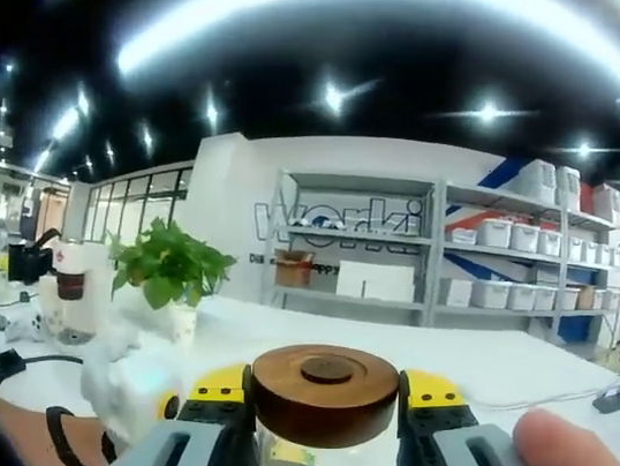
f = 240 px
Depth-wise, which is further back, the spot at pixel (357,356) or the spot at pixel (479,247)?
The spot at pixel (479,247) lies farther out.
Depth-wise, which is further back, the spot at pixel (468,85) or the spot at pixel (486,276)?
The spot at pixel (486,276) lies farther out.
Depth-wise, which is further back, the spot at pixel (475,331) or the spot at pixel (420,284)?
The spot at pixel (420,284) lies farther out.
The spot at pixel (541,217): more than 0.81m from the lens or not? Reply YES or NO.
YES
